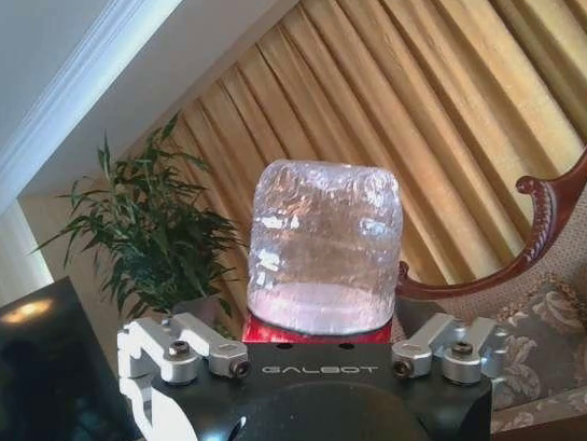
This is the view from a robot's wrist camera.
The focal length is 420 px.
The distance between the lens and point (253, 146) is 259.4 centimeters.
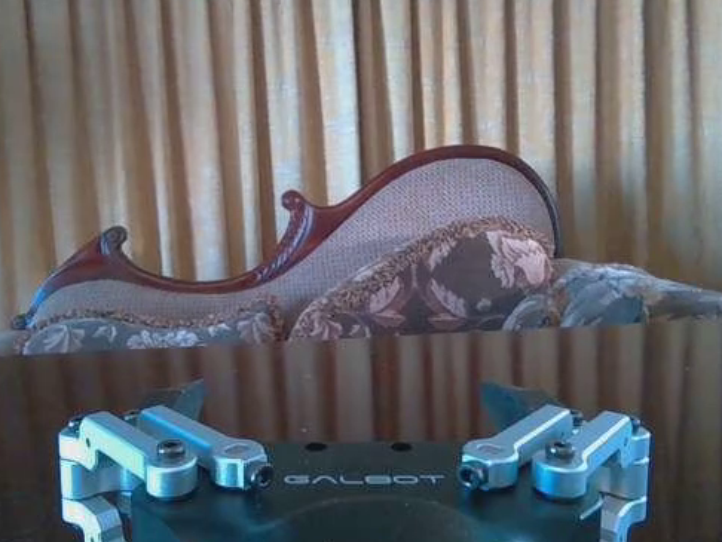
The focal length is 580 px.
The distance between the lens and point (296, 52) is 220.7 centimeters.
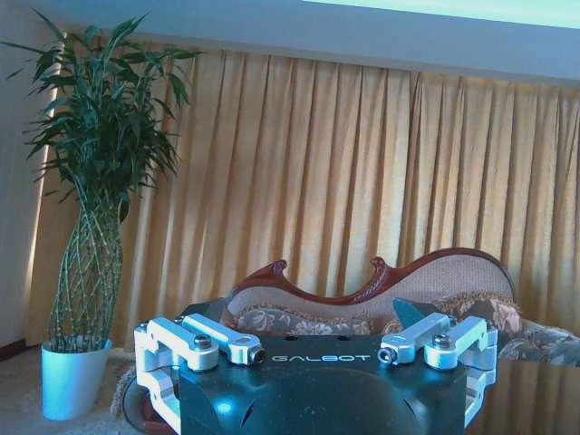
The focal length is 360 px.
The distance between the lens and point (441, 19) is 187.6 centimeters.
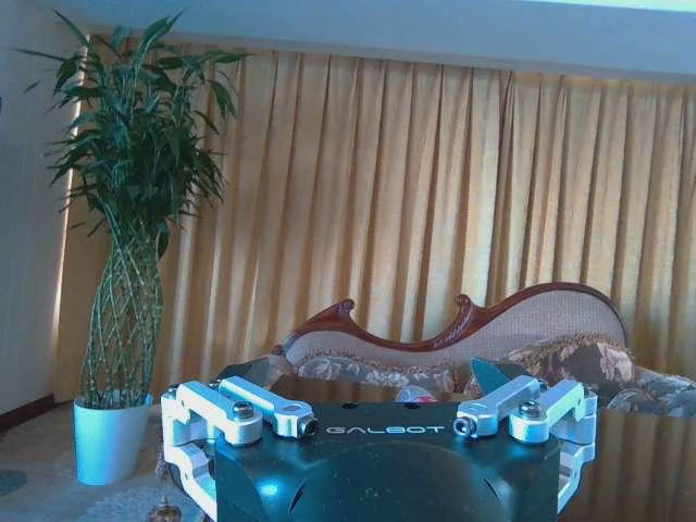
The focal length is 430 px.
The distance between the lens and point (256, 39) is 250.2 centimeters.
